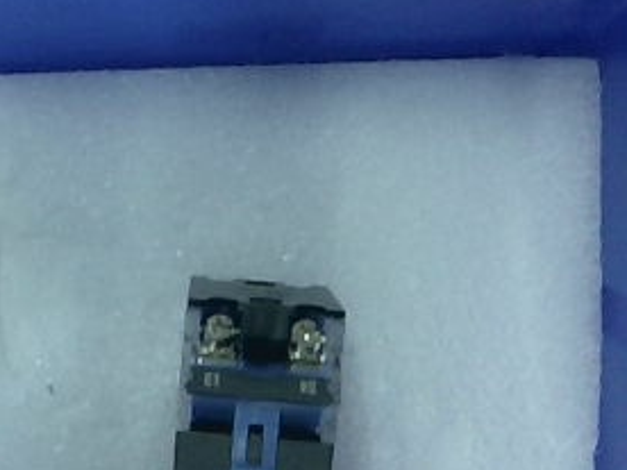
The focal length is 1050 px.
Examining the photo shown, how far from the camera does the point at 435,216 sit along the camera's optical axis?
237 mm

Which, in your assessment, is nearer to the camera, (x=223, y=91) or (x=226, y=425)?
(x=226, y=425)

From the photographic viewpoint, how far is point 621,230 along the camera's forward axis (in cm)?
23.5

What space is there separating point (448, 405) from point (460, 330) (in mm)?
17

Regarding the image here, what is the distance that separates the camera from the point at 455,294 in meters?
0.24

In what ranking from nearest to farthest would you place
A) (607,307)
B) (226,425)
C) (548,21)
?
(226,425)
(548,21)
(607,307)

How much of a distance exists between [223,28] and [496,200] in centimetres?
7.4

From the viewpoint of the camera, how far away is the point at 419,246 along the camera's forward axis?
23.8 centimetres

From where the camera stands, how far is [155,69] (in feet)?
0.73

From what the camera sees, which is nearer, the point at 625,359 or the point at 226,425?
the point at 226,425

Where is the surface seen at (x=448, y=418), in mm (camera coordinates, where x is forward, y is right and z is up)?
(245, 30, -41)

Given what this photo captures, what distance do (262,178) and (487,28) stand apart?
0.184ft

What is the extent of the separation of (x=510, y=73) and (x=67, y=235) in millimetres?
103

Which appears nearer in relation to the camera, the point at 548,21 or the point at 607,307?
the point at 548,21

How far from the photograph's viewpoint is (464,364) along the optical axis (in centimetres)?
24.4

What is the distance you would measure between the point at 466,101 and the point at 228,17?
0.06 metres

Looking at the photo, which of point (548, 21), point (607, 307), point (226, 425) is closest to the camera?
point (226, 425)

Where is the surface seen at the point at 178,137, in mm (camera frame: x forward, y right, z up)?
(224, -29, 21)

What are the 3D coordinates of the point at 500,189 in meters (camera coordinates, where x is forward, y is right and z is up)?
(0.239, 0.041, 0.010)

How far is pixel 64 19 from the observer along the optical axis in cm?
19.6

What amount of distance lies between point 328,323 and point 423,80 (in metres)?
0.06

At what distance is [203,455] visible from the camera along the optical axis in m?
0.20

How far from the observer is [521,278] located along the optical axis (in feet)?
0.80
